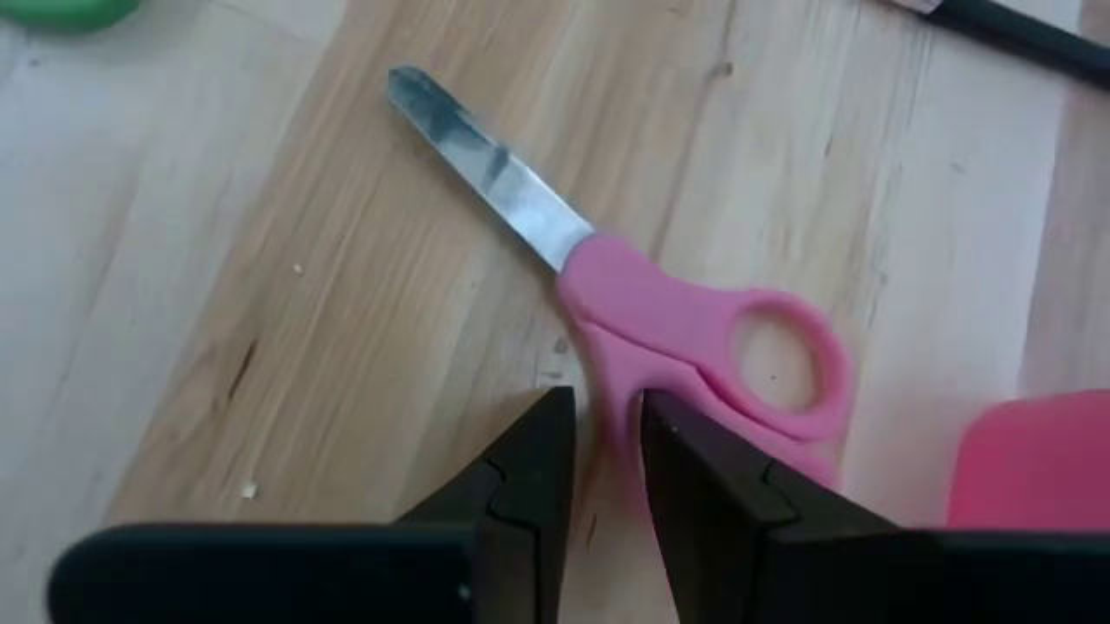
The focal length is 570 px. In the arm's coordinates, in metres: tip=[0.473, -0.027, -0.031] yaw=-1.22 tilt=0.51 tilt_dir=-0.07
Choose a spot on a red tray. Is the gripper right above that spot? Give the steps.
Red tray: at (1041, 460)
Spot straight below the gripper: (609, 410)
Gap right in the picture ≈ 0.069 m
Gap up in the picture ≈ -0.008 m
Picture right, in the arm's axes = (cos(yaw), sin(yaw)) = (cos(-1.22), sin(-1.22)) = (0.344, -0.939)
Picture up, in the arm's axes = (-sin(yaw), cos(yaw)) = (0.939, 0.344)
Move = gap right × picture right + gap up × picture up = 0.069 × (0.344, -0.939) + (-0.008) × (0.939, 0.344) = (0.016, -0.068) m
Target = tip + move = (0.473, -0.027) + (0.016, -0.068) = (0.489, -0.095) m
Length of the move = √(0.016² + (-0.068)²) = 0.070 m
Lined up (within 0.02 m)? 0.070 ≥ 0.02, so no
